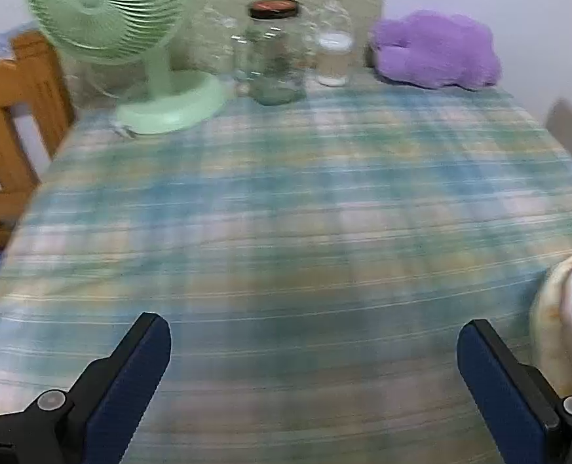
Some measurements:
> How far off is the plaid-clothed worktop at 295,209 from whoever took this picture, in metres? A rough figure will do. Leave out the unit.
0.39
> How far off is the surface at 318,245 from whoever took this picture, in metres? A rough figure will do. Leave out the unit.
0.36
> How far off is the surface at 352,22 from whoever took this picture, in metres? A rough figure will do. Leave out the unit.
0.60
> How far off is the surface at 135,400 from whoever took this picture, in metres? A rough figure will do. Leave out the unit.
0.09
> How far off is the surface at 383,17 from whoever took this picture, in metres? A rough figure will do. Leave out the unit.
0.59
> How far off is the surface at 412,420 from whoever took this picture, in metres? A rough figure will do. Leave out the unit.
0.24
